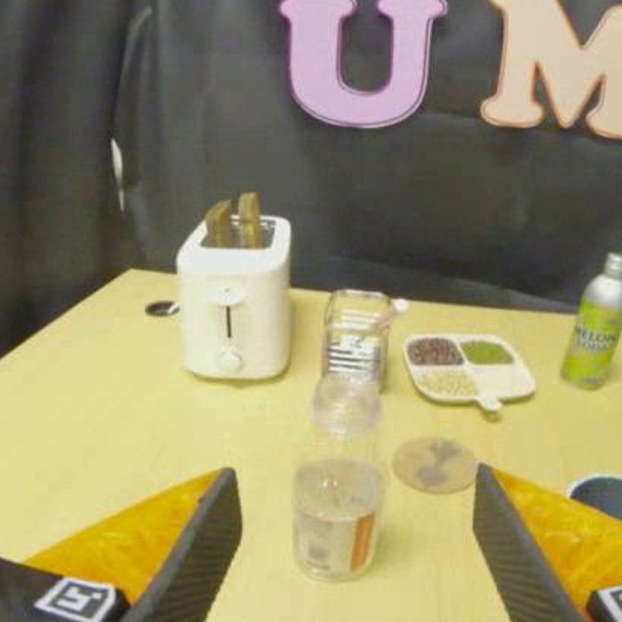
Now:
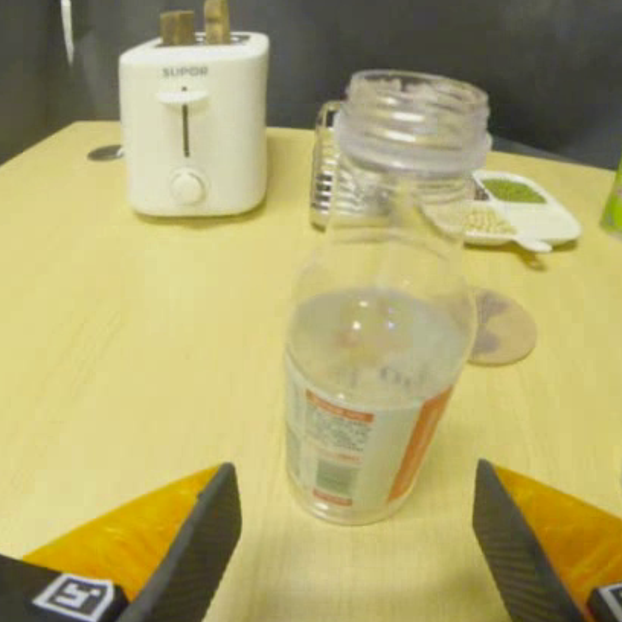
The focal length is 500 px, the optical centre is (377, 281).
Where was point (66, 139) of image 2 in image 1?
[124, 289]
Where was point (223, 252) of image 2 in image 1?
[256, 407]
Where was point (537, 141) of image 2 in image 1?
[528, 286]
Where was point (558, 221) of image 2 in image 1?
[518, 379]
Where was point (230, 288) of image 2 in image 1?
[261, 436]
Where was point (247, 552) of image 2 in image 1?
[264, 603]
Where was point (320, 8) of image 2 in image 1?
[337, 170]
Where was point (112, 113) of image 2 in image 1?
[160, 257]
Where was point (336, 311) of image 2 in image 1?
[310, 482]
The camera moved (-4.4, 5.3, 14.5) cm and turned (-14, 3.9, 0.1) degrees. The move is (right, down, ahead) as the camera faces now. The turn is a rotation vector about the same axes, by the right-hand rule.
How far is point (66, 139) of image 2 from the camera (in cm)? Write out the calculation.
In image 1: (124, 289)
Lens distortion: too large to triangulate
Depth ≈ 55.8 cm
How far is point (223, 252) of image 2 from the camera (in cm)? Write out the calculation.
In image 1: (256, 407)
Lens distortion: too large to triangulate
Depth ≈ 37.4 cm
